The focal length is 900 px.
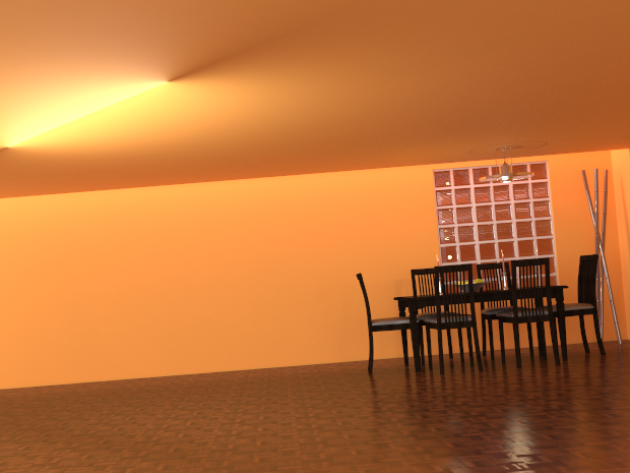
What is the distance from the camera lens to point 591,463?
336cm

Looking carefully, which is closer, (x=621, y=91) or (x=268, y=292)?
(x=621, y=91)

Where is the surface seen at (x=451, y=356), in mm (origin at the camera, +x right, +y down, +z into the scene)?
(1184, 1042, 7866)

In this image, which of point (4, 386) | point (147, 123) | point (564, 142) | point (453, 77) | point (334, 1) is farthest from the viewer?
point (4, 386)

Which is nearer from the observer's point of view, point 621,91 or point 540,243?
point 621,91

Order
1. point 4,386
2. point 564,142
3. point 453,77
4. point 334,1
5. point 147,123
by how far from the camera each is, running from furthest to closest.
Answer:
point 4,386
point 564,142
point 147,123
point 453,77
point 334,1

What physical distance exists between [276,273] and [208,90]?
4.15 metres

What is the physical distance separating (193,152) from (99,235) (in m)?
2.47

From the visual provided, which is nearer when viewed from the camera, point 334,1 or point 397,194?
point 334,1

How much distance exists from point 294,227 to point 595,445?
4.97 m

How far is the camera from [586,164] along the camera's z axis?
8.55 metres

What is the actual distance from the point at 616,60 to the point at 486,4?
1.42 m

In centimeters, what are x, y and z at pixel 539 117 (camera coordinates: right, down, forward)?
(147, -78, 602)

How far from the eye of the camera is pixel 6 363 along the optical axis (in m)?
8.20

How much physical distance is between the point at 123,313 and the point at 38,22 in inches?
214

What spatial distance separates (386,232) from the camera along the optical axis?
27.6 ft

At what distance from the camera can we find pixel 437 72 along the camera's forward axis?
14.5 ft

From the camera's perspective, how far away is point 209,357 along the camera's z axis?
8.29m

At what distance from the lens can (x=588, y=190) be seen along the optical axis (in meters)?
8.28

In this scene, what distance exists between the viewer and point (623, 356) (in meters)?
7.01

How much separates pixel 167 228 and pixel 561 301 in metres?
3.57

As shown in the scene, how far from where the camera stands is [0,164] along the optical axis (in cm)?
601

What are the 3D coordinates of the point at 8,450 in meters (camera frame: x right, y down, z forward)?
(-1.61, 1.12, 4.64)
